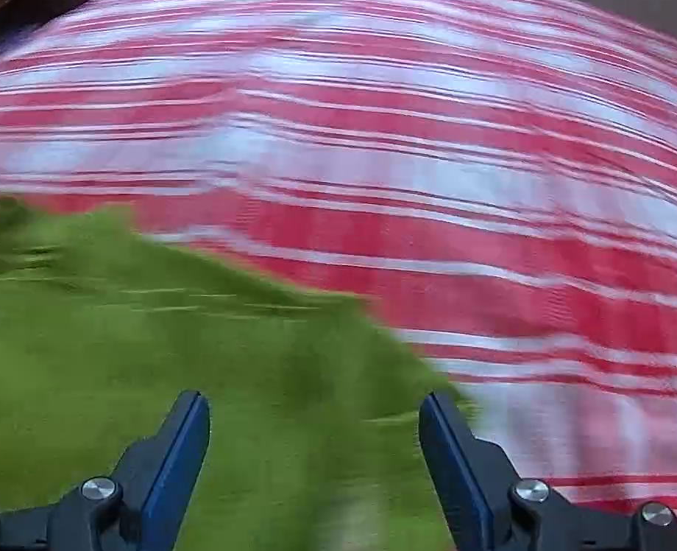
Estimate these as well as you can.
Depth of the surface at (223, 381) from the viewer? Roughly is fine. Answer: The camera is 17 cm from the surface at (223, 381).
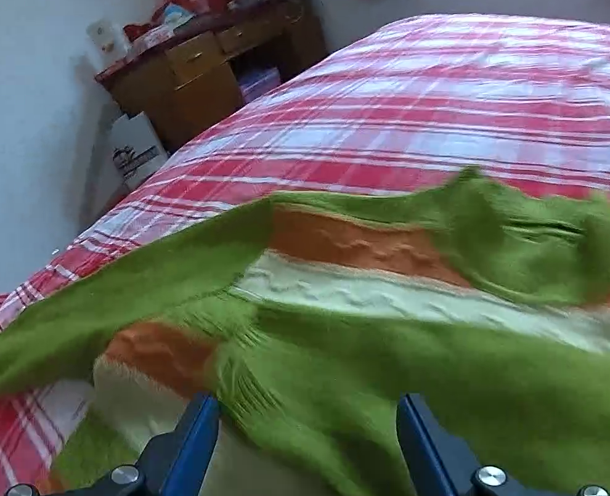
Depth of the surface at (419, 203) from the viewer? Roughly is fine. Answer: The camera is 24 cm from the surface at (419, 203).
